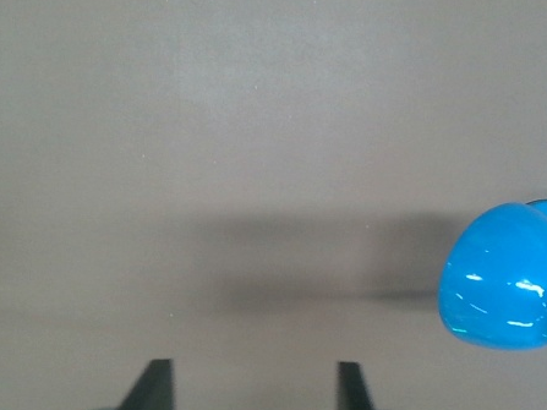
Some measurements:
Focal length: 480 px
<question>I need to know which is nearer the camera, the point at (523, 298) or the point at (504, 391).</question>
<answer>point at (523, 298)</answer>
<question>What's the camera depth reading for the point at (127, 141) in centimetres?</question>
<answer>54.0</answer>
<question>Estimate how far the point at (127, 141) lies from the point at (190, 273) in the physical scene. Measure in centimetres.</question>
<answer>16.8</answer>
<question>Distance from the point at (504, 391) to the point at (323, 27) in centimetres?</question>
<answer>49.3</answer>
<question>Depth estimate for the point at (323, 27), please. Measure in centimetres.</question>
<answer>51.4</answer>
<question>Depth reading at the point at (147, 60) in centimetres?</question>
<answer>52.4</answer>
